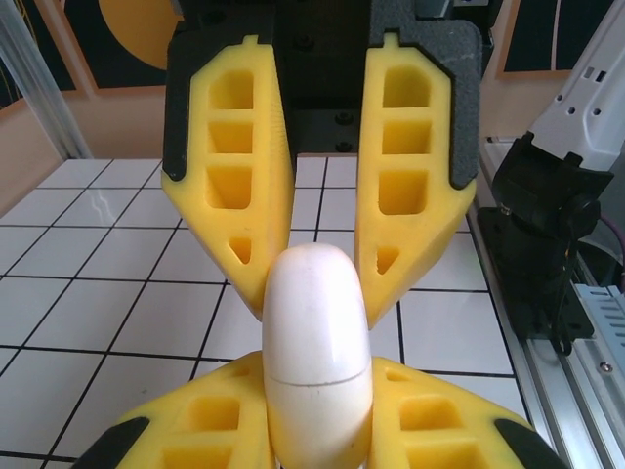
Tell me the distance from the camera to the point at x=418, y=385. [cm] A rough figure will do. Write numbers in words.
seven centimetres
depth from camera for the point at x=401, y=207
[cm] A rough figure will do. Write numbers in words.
ten centimetres
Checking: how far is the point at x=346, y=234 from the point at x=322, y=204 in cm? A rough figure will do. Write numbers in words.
eight centimetres
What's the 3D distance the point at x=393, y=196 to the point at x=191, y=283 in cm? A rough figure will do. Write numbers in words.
forty-one centimetres
